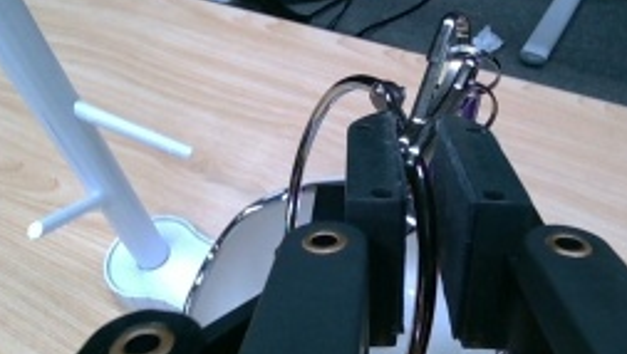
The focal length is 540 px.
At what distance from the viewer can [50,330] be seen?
0.341 meters

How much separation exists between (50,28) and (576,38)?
4.111 feet

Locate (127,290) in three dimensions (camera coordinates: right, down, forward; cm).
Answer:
(-10.7, 6.6, 33.2)

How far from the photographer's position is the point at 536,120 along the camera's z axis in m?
0.380

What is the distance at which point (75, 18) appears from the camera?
1.834ft

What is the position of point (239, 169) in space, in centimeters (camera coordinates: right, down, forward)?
(-5.3, -0.6, 39.8)

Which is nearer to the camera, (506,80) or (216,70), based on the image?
(506,80)

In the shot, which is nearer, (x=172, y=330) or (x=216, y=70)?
(x=172, y=330)

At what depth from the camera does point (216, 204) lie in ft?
1.253

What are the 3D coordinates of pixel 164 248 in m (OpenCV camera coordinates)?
(-0.088, 0.043, 0.338)

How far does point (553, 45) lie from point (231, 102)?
1.123 meters

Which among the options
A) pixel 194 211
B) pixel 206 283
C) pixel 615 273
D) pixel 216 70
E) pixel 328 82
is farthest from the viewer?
pixel 216 70

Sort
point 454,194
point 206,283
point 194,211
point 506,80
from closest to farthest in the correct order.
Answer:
point 454,194 < point 206,283 < point 194,211 < point 506,80

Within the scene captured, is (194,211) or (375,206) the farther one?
(194,211)

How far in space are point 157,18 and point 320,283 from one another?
521 mm

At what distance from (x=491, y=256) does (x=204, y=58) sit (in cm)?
44.3

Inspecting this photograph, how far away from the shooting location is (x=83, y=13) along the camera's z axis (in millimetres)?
561

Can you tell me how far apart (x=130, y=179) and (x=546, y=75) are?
1146mm

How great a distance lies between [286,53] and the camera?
474 mm

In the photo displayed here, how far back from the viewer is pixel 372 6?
5.159 ft

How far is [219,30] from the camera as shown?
509 mm

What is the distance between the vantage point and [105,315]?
34.0 centimetres

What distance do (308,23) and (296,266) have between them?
154.8 cm
